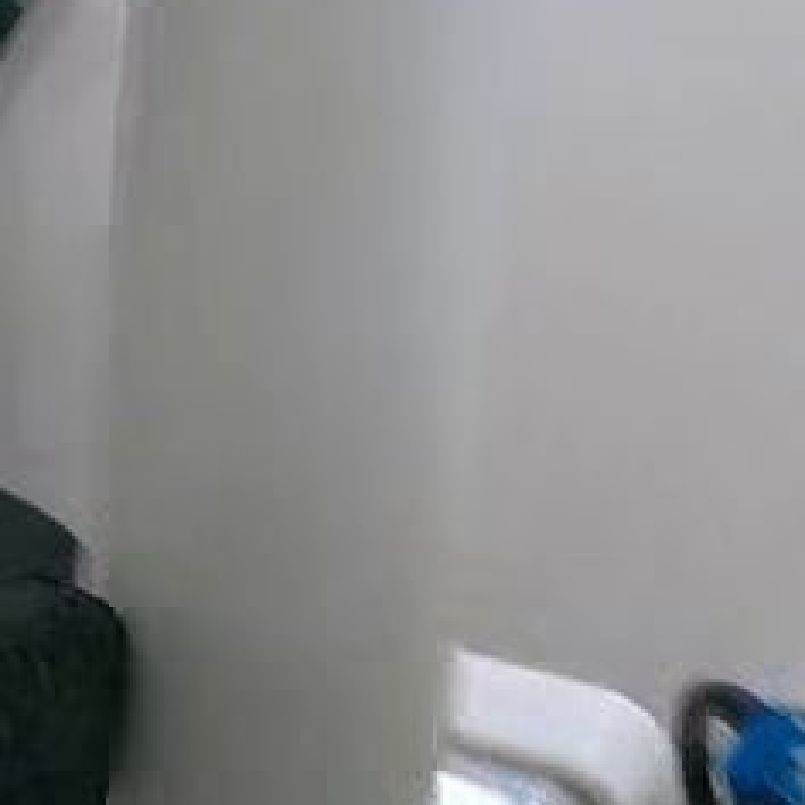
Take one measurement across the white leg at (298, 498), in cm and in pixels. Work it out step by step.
Physical size ≈ 2.5 cm
Edges: (111, 481), (440, 512)
Size in the image = √((440 − 111)² + (512 − 481)²) = 330 px
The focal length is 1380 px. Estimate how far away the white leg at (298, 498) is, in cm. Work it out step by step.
Depth = focal length × physical size / size in the image = 1380 × 2.5 / 330 = 10.5 cm
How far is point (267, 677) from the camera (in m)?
0.100
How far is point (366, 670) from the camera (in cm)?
10.1
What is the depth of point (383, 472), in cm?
9.9
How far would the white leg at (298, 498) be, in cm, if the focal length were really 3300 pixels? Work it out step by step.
Depth = focal length × physical size / size in the image = 3300 × 2.5 / 330 = 25.0 cm
